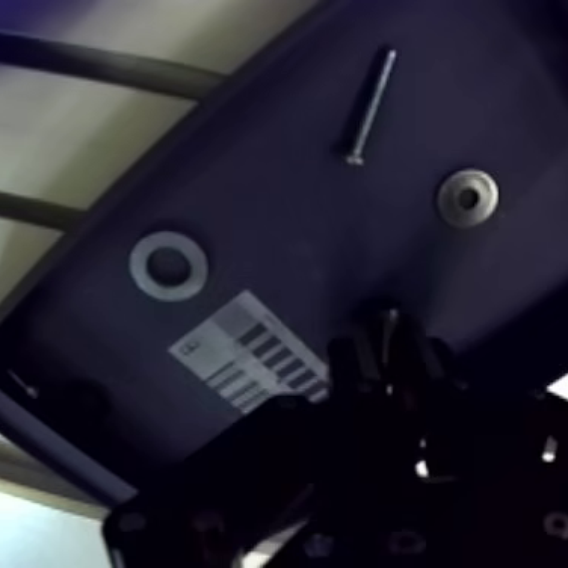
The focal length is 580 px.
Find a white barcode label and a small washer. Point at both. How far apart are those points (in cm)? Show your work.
White barcode label: at (243, 352), depth: about 18.7 cm
Small washer: at (169, 289), depth: about 17.1 cm
Offset across the image: about 2.9 cm
Depth offset = 18.7 - 17.1 = 1.6 cm
Straight-line distance = sqrt(offset across the image^2 + depth offset^2) = sqrt(2.9^2 + 1.6^2) = 3.3 cm
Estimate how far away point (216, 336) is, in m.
0.183
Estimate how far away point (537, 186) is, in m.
0.156
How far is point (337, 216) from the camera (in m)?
0.162
